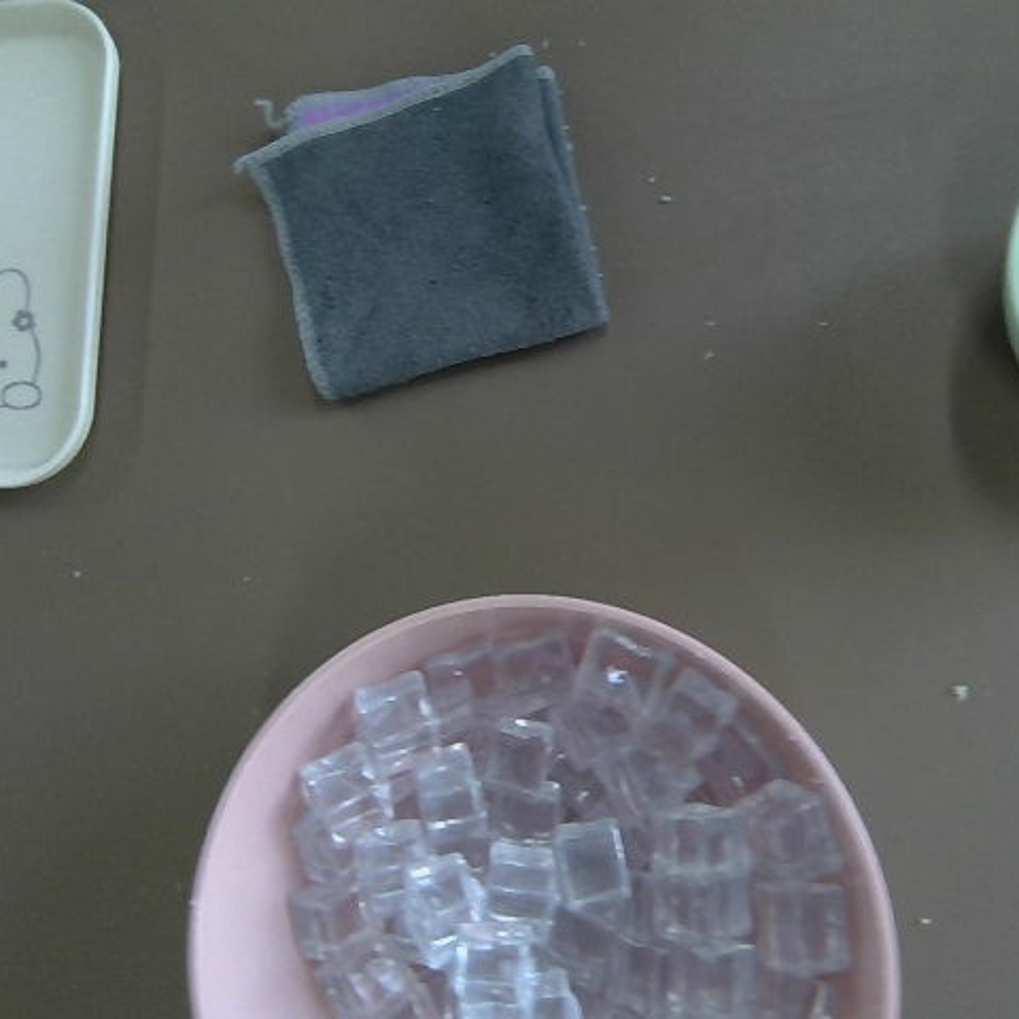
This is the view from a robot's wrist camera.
Any idea how wide the ice located at x=589, y=848 is (inches)? Use a full sentence. The real-world width of the ice located at x=589, y=848 is close to 0.8 inches.
